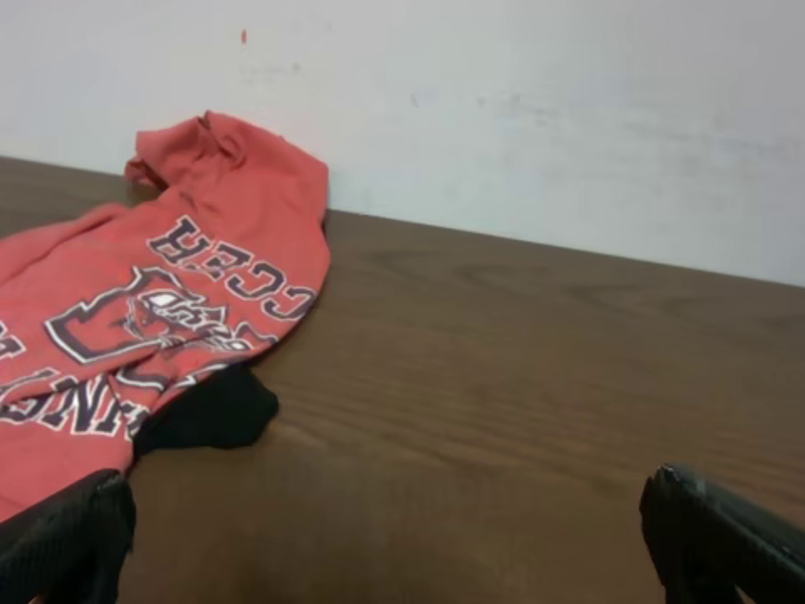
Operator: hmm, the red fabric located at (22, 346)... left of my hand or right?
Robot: left
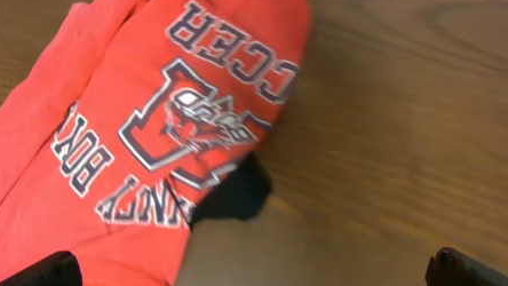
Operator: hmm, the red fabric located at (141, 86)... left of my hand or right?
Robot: left
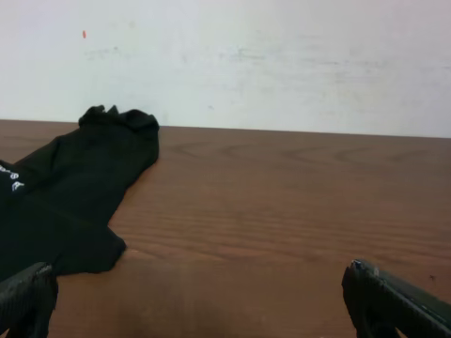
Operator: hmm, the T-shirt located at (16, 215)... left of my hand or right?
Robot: left
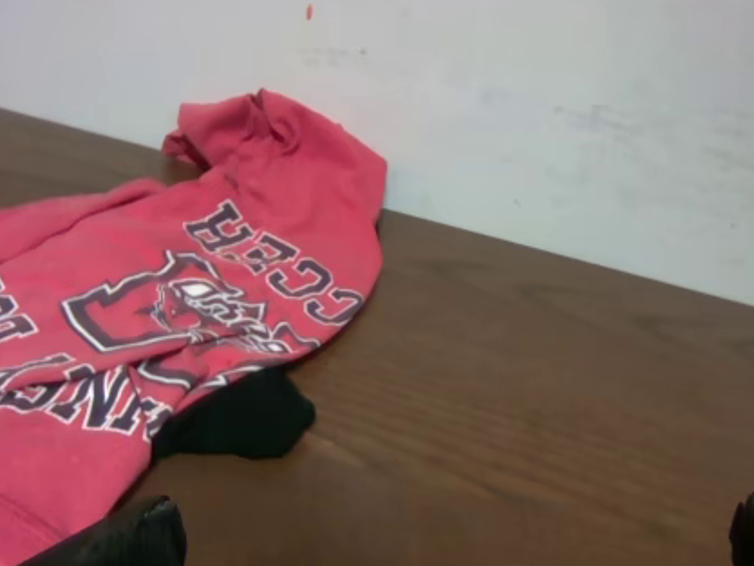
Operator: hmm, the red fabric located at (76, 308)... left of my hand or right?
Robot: left
